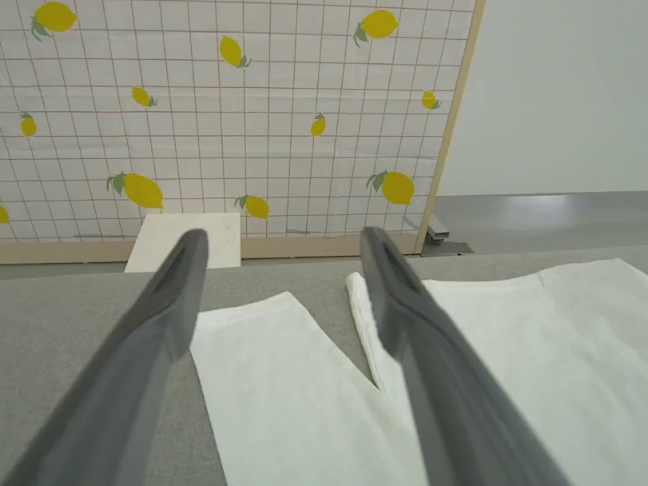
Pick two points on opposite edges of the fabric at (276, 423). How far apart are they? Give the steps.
True size ≈ 12.6 cm
Edges: (215, 440), (381, 395)
Size in the image = sqrt((381 - 215)^2 + (440 - 395)^2) = 172 px
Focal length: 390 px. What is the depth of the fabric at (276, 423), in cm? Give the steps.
Depth = focal length * true size / size in the image = 390 * 12.6 / 172 = 28.6 cm
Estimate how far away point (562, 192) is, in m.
1.209
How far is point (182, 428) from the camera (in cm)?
27.6
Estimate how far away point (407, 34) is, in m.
0.768
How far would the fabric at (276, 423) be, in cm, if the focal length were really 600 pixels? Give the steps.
Depth = focal length * true size / size in the image = 600 * 12.6 / 172 = 44.0 cm
